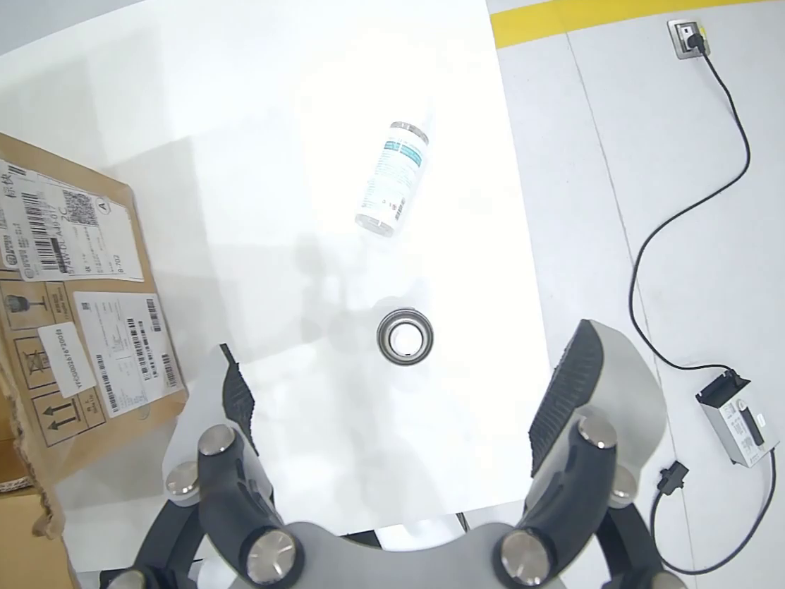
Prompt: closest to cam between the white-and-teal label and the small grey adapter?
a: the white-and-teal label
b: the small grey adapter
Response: a

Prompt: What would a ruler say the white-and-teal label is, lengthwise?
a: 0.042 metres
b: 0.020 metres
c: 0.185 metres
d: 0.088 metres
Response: d

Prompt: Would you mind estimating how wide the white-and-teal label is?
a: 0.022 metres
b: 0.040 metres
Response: b

